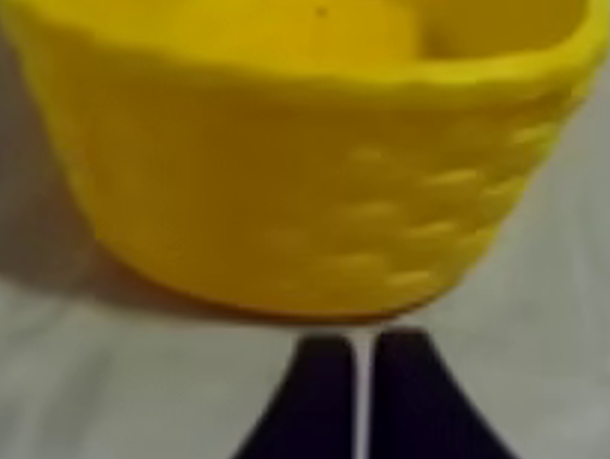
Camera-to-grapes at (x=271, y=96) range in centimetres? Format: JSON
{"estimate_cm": null}

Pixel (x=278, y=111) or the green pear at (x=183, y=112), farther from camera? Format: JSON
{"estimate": null}

